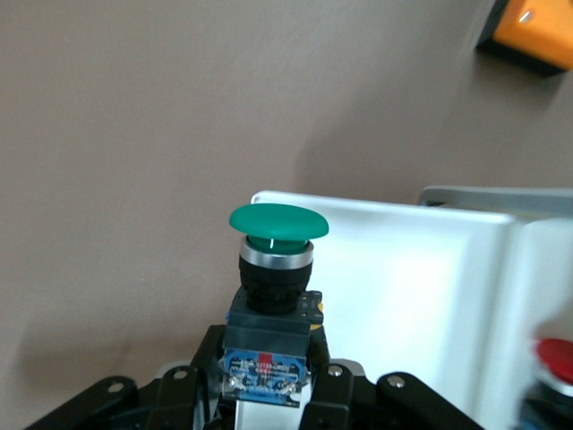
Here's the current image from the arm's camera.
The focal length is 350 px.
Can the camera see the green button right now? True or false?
true
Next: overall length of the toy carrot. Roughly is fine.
not found
